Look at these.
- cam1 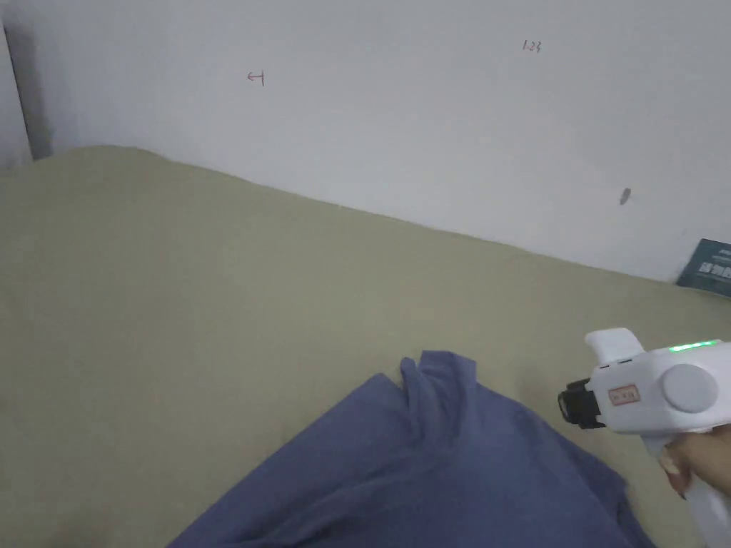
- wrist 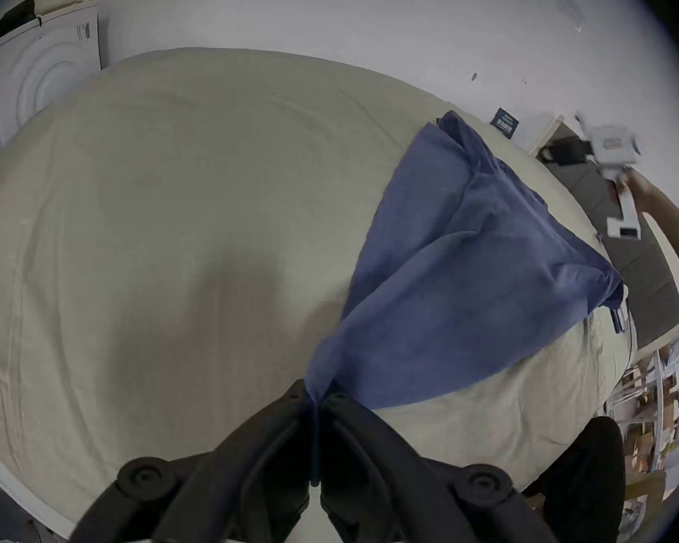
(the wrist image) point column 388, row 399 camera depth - 14.6 cm
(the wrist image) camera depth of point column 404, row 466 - 5.0 cm
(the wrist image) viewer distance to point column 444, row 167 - 28.2 cm
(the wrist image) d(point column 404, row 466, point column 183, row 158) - 25.6 cm
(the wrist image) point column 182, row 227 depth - 14.2 cm
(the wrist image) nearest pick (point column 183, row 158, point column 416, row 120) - Point column 183, row 158
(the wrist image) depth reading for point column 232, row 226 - 15.4 cm
